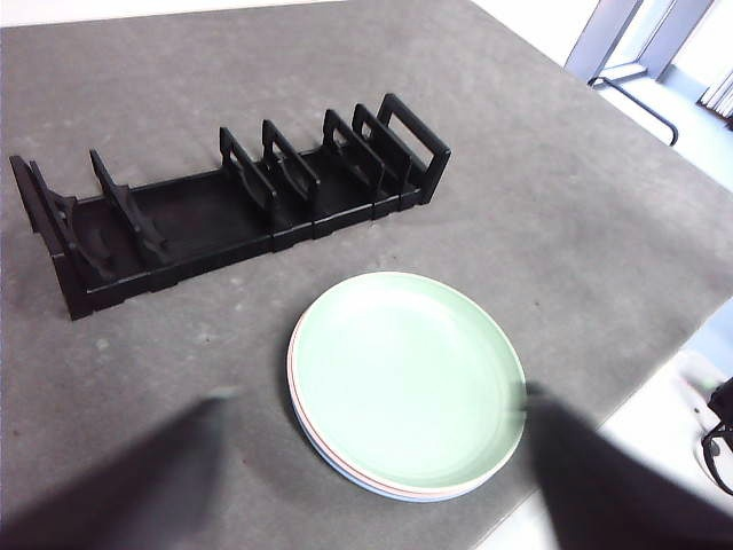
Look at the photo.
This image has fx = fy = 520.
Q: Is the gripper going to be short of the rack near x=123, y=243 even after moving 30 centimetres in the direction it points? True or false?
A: True.
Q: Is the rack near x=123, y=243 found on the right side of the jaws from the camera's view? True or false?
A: False.
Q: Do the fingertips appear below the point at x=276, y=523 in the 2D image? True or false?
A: False.
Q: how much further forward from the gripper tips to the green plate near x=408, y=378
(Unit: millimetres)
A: Estimated 299 millimetres.
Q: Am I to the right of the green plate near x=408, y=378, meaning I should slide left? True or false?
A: False.
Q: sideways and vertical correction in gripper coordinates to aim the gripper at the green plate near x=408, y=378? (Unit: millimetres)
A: Go 28 millimetres to the right and 179 millimetres down.
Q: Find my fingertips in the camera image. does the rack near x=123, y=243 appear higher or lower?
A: In the camera image, the rack near x=123, y=243 appears higher than the fingertips.
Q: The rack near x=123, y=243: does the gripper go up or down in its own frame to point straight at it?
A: In the gripper frame, pointing straight at the rack near x=123, y=243 requires the gripper to move down.
